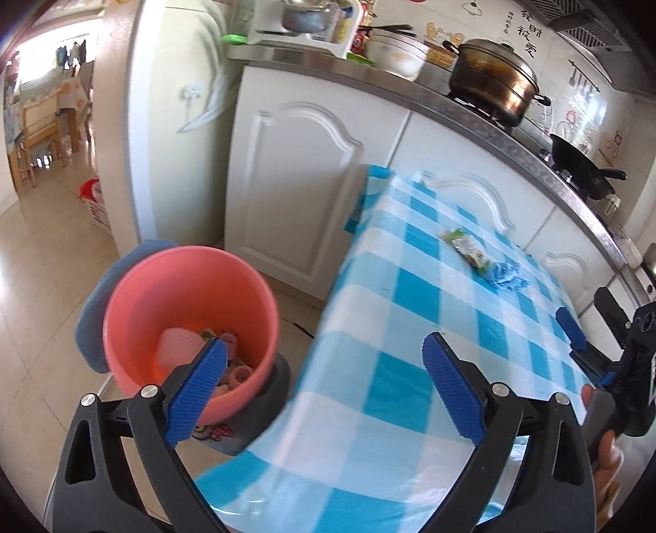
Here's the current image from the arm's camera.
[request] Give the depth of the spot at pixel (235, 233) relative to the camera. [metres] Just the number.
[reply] 0.784
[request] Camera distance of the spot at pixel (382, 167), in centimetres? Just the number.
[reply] 50.3
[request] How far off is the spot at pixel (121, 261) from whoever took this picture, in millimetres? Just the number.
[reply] 282
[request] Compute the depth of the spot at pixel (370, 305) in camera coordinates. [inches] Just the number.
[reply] 8.6
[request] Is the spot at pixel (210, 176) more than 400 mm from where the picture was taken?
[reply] Yes
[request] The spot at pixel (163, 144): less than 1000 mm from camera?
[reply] Yes
